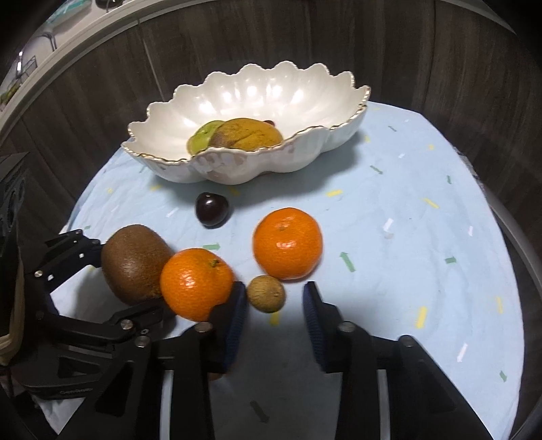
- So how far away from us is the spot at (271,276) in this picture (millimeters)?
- 127 millimeters
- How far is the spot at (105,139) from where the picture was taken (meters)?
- 0.370 meters
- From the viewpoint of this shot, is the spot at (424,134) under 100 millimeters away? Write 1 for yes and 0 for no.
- 0
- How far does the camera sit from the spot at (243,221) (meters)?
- 0.168 meters
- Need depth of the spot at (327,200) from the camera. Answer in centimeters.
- 17.1 centimeters
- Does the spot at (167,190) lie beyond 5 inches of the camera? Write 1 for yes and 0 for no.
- 1
